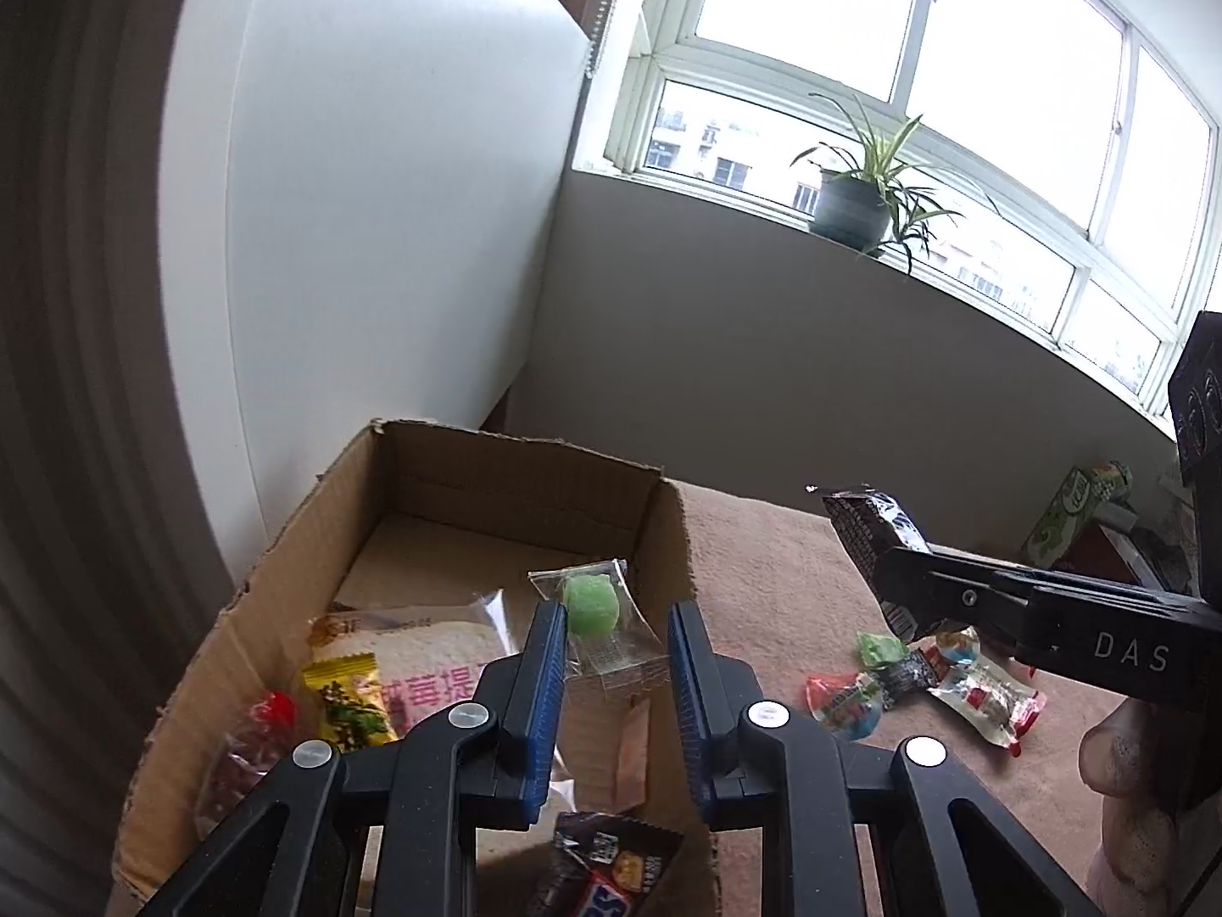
<question>What's the camera's distance to the yellow candy packet?
a. 7.9 centimetres
b. 15.0 centimetres
c. 28.4 centimetres
d. 53.9 centimetres</question>
<answer>b</answer>
<question>What's the distance to the potted plant from the camera position?
a. 68.3 centimetres
b. 139.0 centimetres</question>
<answer>a</answer>
<question>How wide should I open the fingers to get around the green candy at x=587, y=597, in centimeters?</question>
<answer>1.3 centimetres</answer>
<question>Which sits further from the lens, the cardboard box at x=422, y=512 or the green candy at x=587, y=597?
a. the green candy
b. the cardboard box</question>
<answer>b</answer>
